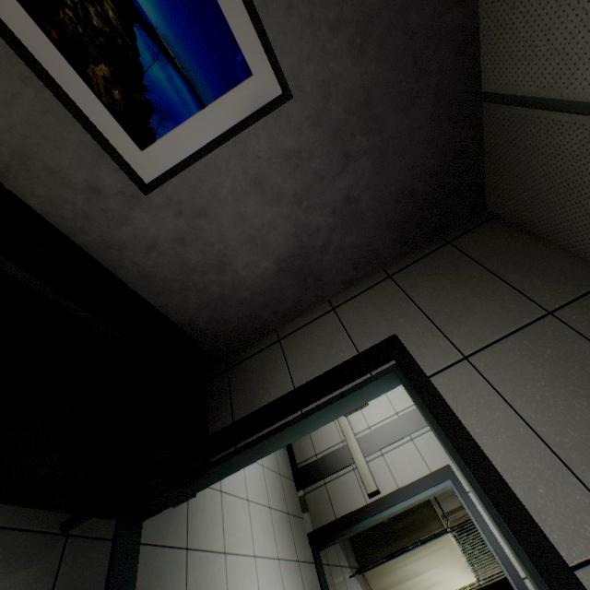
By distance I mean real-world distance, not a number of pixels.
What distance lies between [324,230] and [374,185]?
41 centimetres

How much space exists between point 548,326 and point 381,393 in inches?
37.7

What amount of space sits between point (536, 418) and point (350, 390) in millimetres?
876

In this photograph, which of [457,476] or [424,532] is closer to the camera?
[457,476]

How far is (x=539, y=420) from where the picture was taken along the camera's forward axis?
1300 millimetres

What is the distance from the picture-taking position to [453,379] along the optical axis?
1.57 metres

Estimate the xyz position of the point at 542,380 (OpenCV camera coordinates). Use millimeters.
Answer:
(1165, 401, 1389)

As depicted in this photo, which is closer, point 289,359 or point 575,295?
point 575,295

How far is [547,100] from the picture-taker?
139cm

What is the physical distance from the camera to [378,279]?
226cm

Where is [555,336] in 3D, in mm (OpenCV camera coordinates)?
(1308, 206, 1481)

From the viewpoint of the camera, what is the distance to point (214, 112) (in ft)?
4.62

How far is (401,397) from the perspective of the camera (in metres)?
4.77

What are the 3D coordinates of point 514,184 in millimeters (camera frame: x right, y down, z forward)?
(1367, -685, 1834)

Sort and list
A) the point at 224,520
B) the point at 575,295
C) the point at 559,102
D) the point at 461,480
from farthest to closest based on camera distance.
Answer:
the point at 461,480
the point at 224,520
the point at 575,295
the point at 559,102

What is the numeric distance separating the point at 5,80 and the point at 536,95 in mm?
2323

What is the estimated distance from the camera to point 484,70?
1.60 metres

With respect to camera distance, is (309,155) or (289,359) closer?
(309,155)

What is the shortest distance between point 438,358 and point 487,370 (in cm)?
24

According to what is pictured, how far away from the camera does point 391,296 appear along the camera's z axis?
2.10 metres

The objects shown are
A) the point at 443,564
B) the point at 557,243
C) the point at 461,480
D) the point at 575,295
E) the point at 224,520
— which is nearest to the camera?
the point at 575,295

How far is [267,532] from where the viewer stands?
11.0 feet

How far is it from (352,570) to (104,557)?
4.77m
